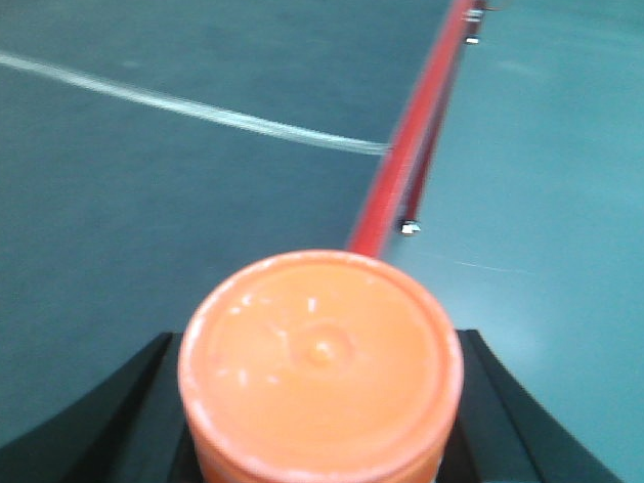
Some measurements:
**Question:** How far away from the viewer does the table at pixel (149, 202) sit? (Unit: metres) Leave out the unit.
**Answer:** 0.60

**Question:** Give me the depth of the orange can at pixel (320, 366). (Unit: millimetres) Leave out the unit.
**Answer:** 91

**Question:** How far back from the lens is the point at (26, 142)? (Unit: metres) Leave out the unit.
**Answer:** 0.65

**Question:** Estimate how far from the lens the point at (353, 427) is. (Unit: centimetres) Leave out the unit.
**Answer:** 8

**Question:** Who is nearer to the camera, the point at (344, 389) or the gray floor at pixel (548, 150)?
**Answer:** point at (344, 389)

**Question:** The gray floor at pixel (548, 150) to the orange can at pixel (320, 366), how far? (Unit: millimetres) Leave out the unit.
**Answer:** 2132

